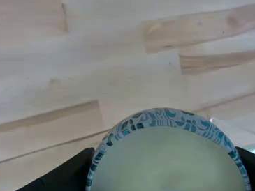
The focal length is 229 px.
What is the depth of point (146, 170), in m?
0.085
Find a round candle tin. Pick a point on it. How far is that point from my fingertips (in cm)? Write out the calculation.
Where the fingertips would meet: at (167, 161), depth: about 10.9 cm
Round candle tin: at (168, 189), depth: about 8.6 cm
Forward = object depth - fingertip depth = 8.6 - 10.9 = -2.3 cm
Right of the fingertips: about -0.2 cm
Down from the fingertips: about 0.7 cm
Total distance = sqrt(forward^2 + right^2 + down^2) = sqrt((-2.3)^2 + (-0.2)^2 + 0.7^2) = 2.4 cm
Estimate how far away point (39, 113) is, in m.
0.282
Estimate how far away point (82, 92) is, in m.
0.295
